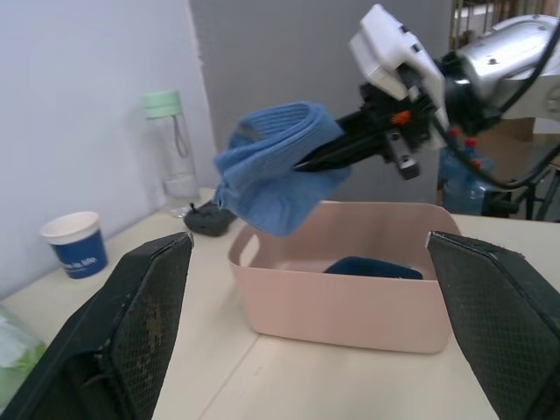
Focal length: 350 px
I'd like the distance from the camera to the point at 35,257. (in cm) The depth is 55.5 centimetres.
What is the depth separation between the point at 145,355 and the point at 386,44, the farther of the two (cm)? That's about 12.8 centimetres.
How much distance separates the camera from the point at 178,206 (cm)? 73.8 centimetres from the camera.
